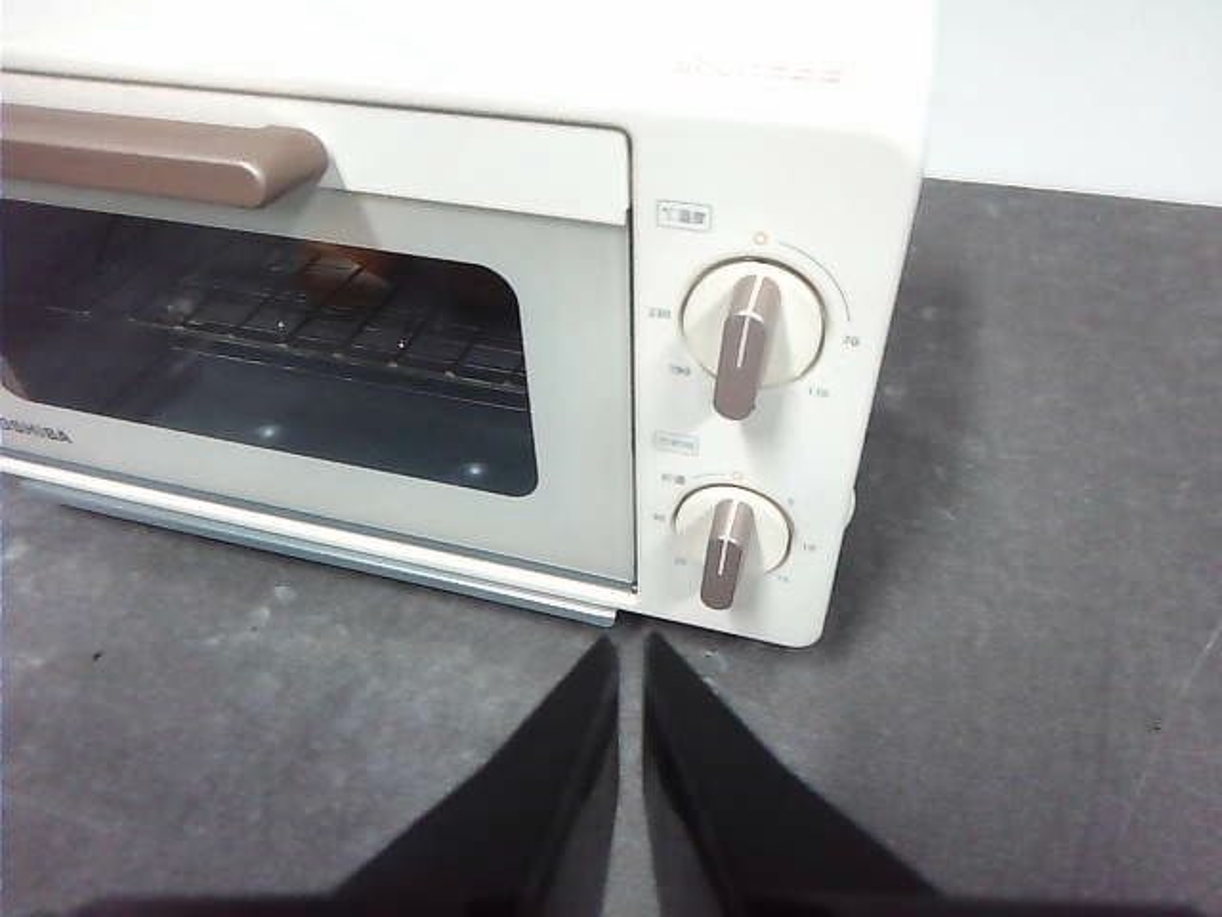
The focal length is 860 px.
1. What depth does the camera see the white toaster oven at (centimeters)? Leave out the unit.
23.3
